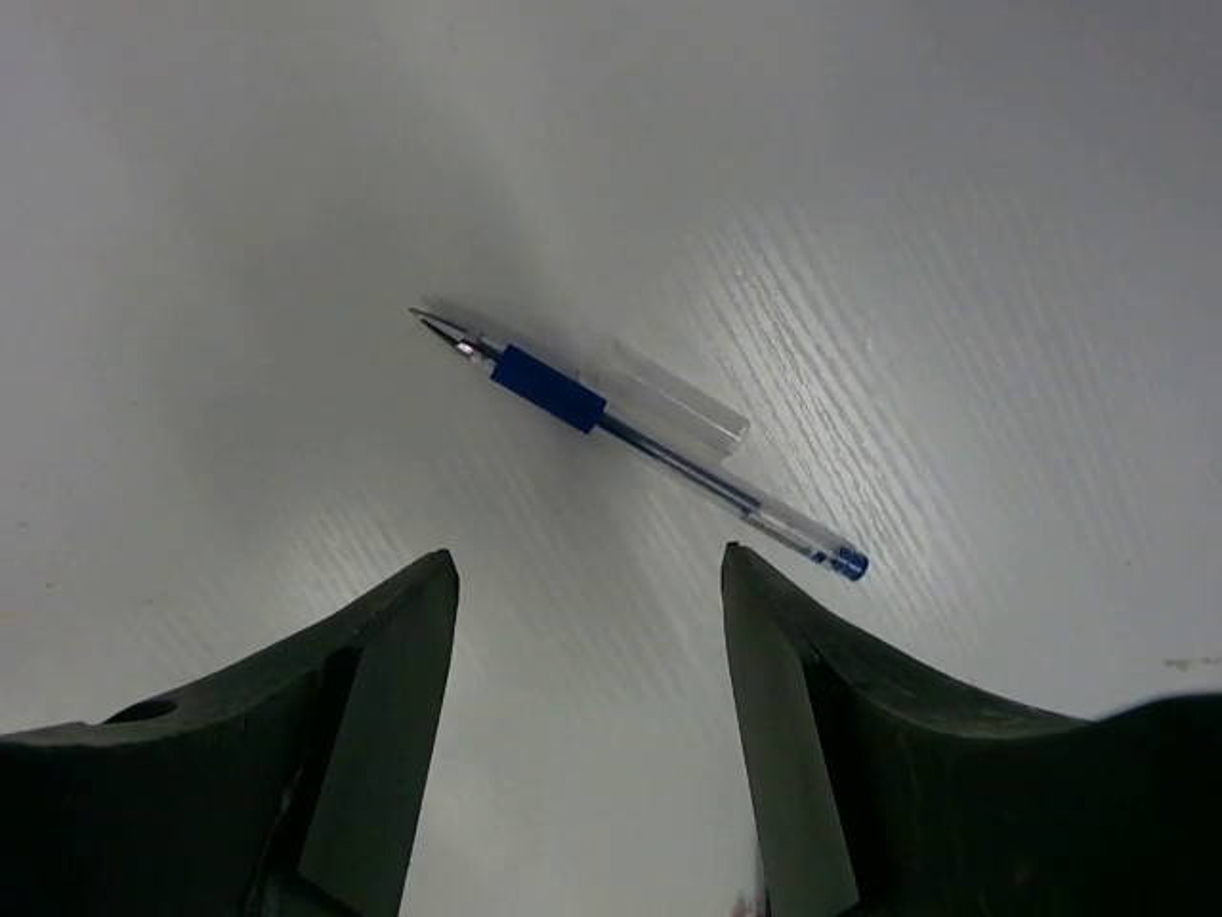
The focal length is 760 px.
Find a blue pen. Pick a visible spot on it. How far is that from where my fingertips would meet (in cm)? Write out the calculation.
Where the fingertips would meet: at (588, 561), depth ≈ 14.9 cm
Blue pen: at (524, 373), depth ≈ 19.2 cm
Forward = object depth − fingertip depth = 19.2 − 14.9 = 4.3 cm
Right of the fingertips ≈ -1.8 cm
Down from the fingertips ≈ -4.2 cm
Distance = √(forward² + right² + down²) = √(4.3² + (-1.8)² + (-4.2)²) = 6.3 cm
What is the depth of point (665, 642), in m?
0.216
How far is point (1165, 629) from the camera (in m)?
0.217
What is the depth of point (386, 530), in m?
0.208
